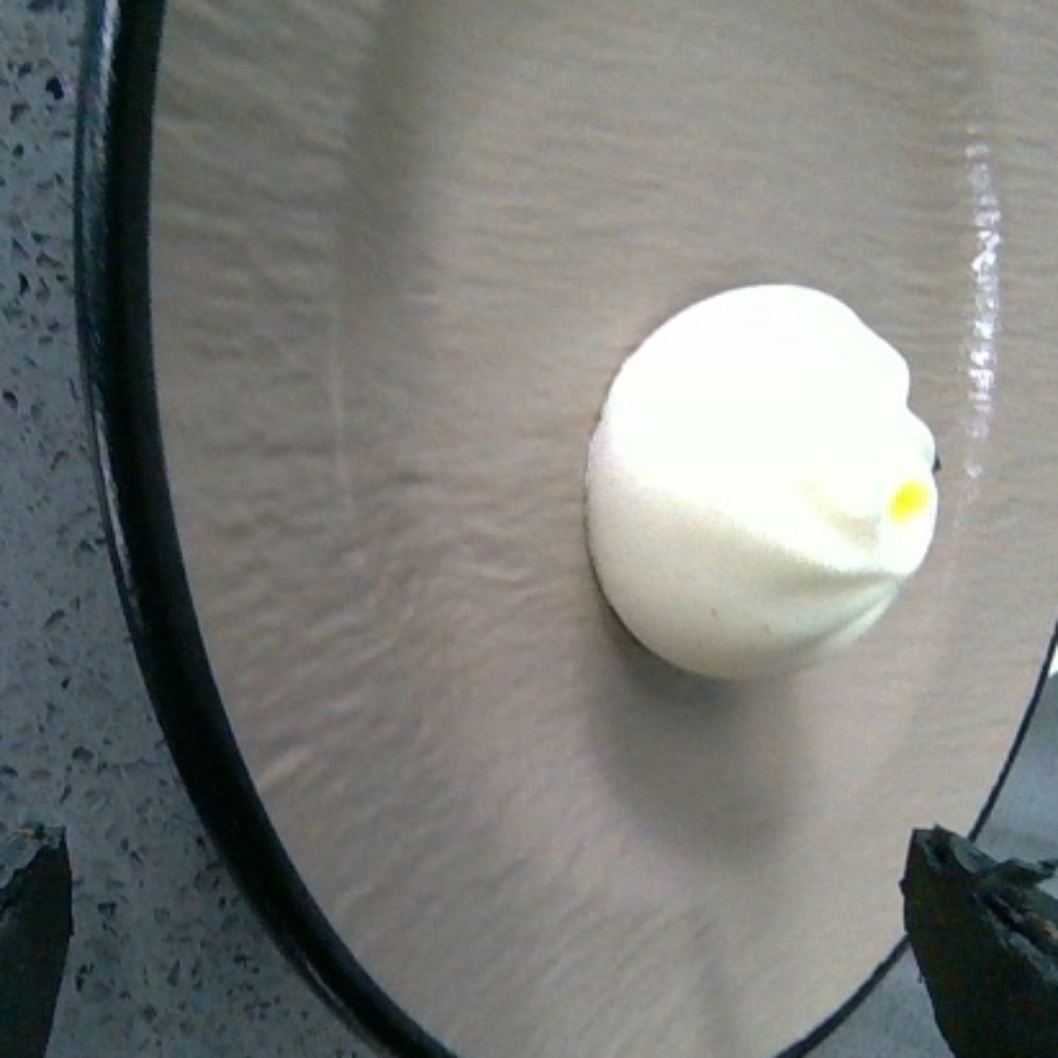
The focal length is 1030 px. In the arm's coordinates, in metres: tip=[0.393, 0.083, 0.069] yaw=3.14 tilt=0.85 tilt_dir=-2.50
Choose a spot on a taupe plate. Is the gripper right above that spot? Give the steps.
Taupe plate: at (584, 874)
Where the gripper would land: (399, 839)
Gap right in the image ≈ 0.041 m
Gap up in the image ≈ -0.014 m
Image right, in the arm's axes = (cos(yaw), sin(yaw)) = (cos(3.14), sin(3.14)) = (-1.000, 0.002)
Image up, in the arm's axes = (-sin(yaw), cos(yaw)) = (-0.002, -1.000)
Move = gap right × image right + gap up × image up = 0.041 × (-1.000, 0.002) + (-0.014) × (-0.002, -1.000) = (-0.041, 0.014) m
Goal = tip + move = (0.393, 0.083) + (-0.041, 0.014) = (0.352, 0.097) m
Distance to move = √((-0.041)² + 0.014²) = 0.043 m
Lined up (within 0.02 m)? 0.043 ≥ 0.02, so no
